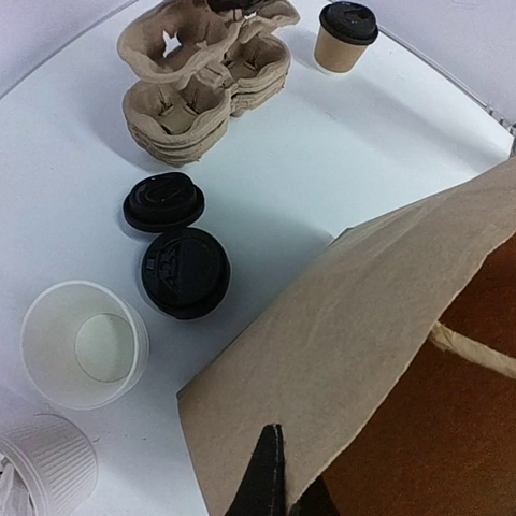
**Question:** To set a cup down right next to the lidless white cup near (x=84, y=338), which side of the image should it go on, left or right?
**Answer:** left

**Question:** Is the round black lid near (x=186, y=269)'s center x pixel coordinate greater than the lidless white cup near (x=84, y=338)'s?
**Answer:** yes

